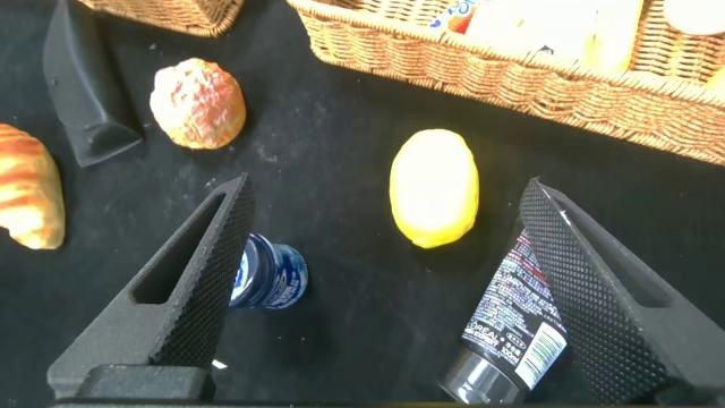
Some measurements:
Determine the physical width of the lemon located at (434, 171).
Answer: Approximately 5.6 centimetres
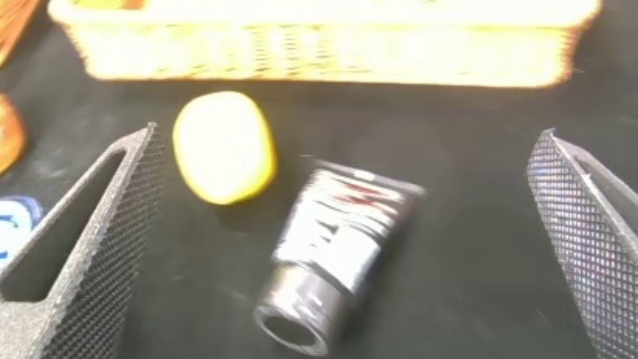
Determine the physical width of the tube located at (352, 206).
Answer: Approximately 5.5 centimetres
